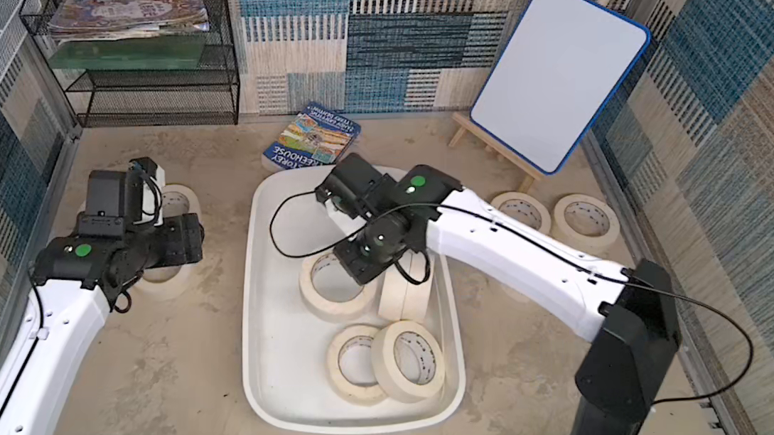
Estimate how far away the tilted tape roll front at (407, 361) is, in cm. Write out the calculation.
True span ≈ 12.1 cm
Edge pixels: (407, 320), (407, 402)
Span in pixels = 402 − 320 = 82 px
Focal length ≈ 540 px
Depth = focal length × true span ÷ span in pixels = 540 × 12.1 ÷ 82 = 79.7 cm
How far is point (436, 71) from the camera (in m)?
1.201
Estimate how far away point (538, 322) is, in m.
0.927
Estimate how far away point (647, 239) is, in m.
1.069
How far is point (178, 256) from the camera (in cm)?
71.1
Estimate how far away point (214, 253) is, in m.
1.016
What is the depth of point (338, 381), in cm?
81.9
